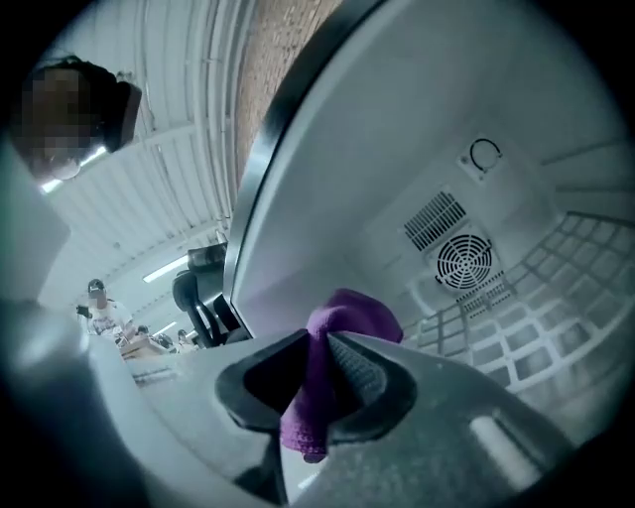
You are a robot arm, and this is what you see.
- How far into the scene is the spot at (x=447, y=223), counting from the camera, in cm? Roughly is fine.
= 17
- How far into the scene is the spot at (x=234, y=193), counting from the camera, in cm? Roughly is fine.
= 218
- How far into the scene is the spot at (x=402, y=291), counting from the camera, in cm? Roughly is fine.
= 25
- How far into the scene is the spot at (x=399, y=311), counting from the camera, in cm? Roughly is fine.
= 26
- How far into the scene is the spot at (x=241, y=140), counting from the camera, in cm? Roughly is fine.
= 134
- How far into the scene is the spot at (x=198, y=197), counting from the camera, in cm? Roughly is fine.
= 208
